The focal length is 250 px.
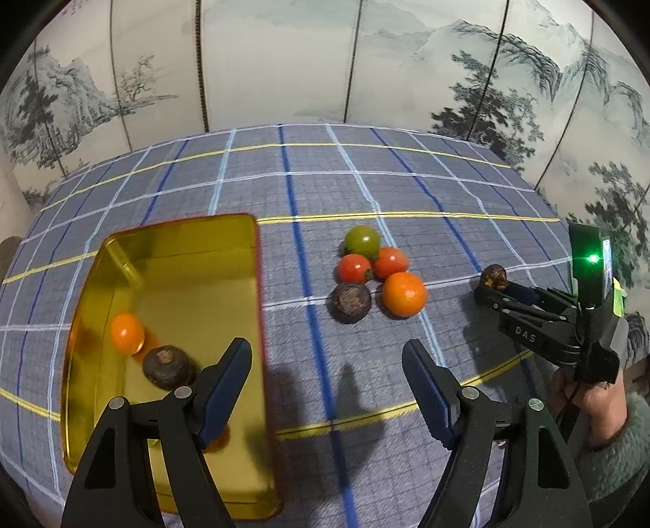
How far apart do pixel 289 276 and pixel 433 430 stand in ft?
0.618

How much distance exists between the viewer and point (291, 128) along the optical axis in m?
0.467

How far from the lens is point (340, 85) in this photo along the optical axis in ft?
2.185

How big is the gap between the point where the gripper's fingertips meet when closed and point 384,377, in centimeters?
8.7

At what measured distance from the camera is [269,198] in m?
0.307

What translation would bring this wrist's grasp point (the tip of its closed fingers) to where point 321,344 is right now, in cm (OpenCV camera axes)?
(-0.3, 2.2, 6.8)

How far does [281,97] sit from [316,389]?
85.3cm

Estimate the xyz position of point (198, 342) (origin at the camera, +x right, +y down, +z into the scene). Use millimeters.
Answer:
(-108, 58, 186)

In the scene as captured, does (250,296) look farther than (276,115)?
No

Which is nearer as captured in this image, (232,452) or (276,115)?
(232,452)

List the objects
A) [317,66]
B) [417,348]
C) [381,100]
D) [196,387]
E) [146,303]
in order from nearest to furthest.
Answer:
[196,387], [417,348], [146,303], [317,66], [381,100]

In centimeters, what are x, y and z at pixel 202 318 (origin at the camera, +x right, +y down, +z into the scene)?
(-10.9, 3.9, 20.0)

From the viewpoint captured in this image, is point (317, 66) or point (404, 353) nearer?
point (404, 353)

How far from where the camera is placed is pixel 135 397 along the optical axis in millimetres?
145

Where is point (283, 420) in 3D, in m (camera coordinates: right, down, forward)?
(-0.031, 0.106, 0.159)

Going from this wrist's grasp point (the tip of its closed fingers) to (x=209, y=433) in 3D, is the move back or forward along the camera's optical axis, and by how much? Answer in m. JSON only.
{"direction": "back", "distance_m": 0.068}

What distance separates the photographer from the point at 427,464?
0.461ft

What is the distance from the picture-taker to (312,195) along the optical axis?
31.7 centimetres

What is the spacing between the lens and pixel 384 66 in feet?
1.974

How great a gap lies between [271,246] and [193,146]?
0.342 meters

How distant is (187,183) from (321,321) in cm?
29.6

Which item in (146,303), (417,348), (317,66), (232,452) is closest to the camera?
(417,348)

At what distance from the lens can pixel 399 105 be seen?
71.5 cm

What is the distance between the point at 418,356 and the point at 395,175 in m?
0.347

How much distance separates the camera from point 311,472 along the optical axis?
136 millimetres

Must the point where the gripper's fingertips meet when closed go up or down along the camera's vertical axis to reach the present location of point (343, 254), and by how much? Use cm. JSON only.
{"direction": "up", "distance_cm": 5.6}

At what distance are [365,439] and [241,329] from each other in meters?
0.133
